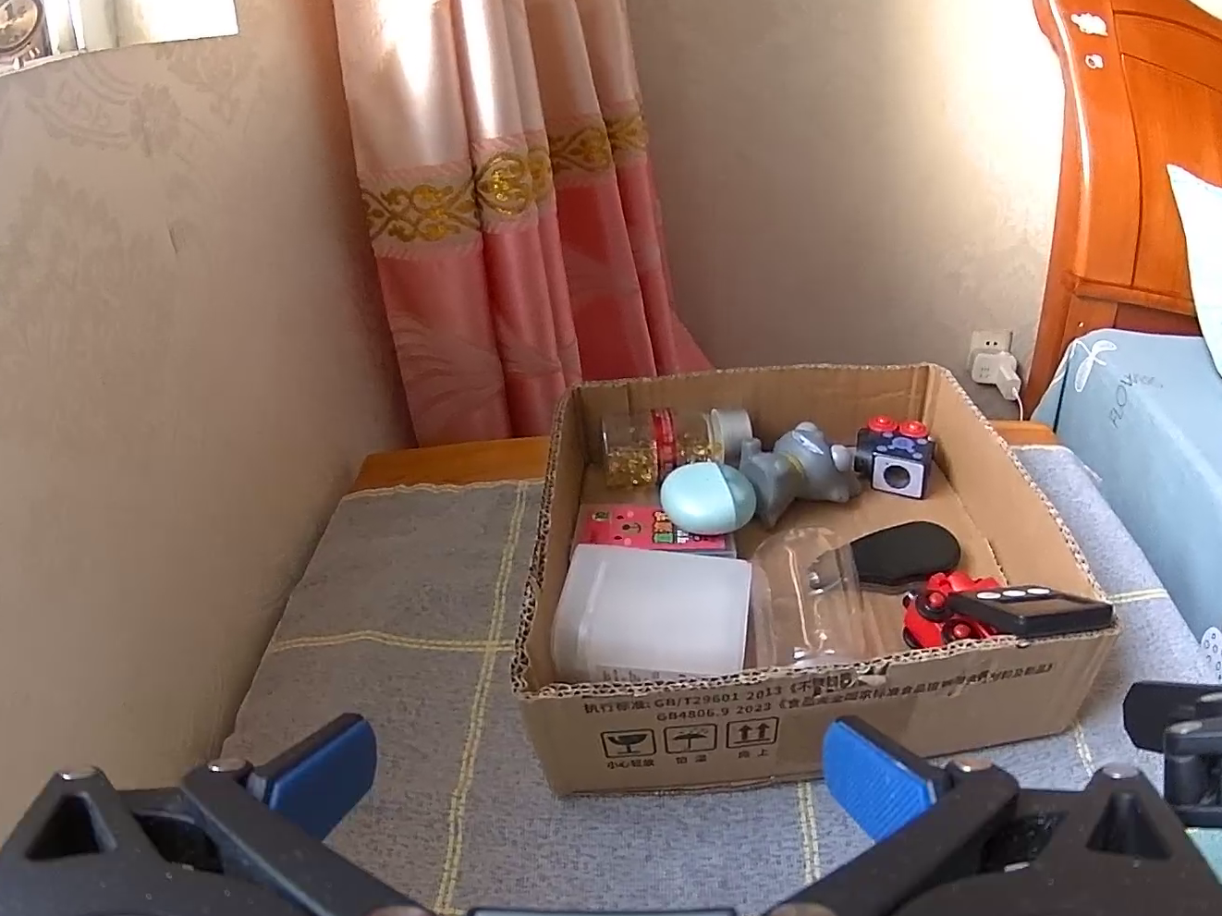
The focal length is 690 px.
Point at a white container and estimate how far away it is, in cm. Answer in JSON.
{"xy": [636, 615], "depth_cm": 28.7}
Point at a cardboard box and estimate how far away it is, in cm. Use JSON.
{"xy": [754, 727], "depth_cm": 24.7}
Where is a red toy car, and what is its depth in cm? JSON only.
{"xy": [934, 623], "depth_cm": 28.6}
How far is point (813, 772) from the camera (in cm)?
27.0
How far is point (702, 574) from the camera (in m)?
0.30
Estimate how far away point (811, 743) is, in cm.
25.5
